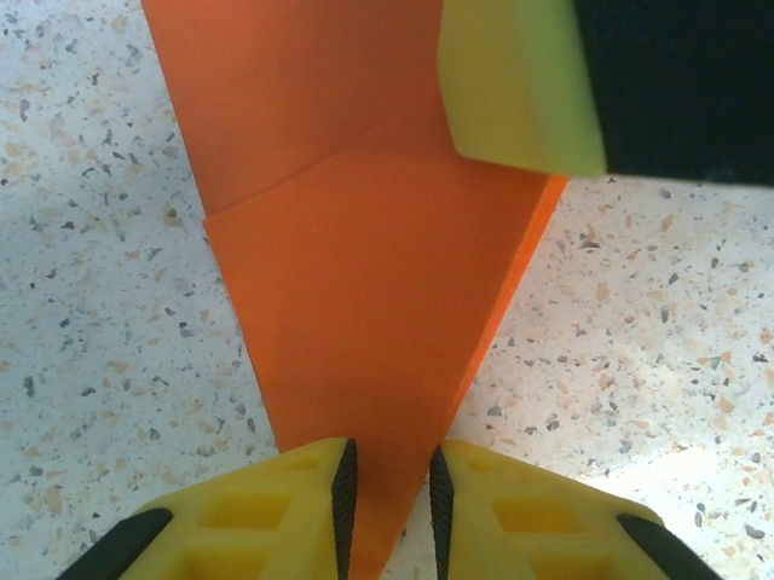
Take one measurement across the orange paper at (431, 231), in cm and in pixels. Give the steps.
Physical size: about 7.5 cm
Opposite edges: (232, 298), (562, 188)
Size in the image = sqrt((562 - 232)^2 + (298 - 188)^2) = 348 px
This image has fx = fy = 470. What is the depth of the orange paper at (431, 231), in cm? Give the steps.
Distance from the camera = focal length * physical size / size in the image = 470 * 7.5 / 348 = 10.1 cm
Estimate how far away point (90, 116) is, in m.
0.106
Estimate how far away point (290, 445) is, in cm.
9.9
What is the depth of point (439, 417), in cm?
9.7
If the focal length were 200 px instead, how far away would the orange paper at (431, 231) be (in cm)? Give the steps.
Distance from the camera = focal length * physical size / size in the image = 200 * 7.5 / 348 = 4.3 cm
